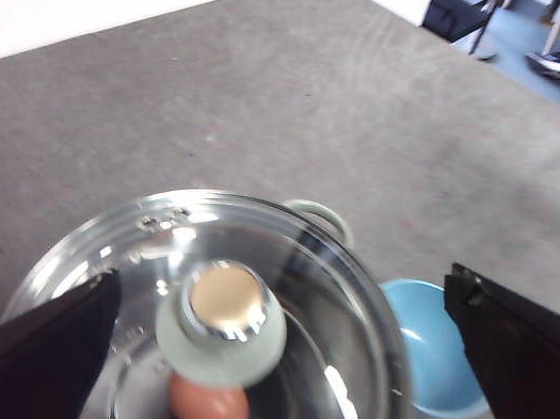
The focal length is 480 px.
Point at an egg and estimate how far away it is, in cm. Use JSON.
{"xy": [211, 412], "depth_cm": 31.8}
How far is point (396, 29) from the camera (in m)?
0.93
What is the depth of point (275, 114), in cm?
68.1
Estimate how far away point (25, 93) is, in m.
0.62
